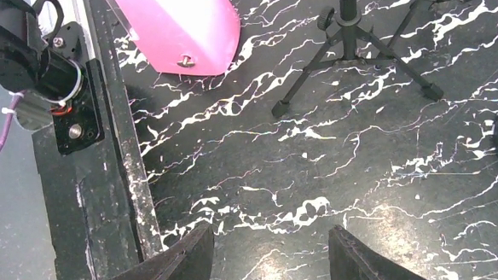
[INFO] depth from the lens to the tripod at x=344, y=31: 306 millimetres
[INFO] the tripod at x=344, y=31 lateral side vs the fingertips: right
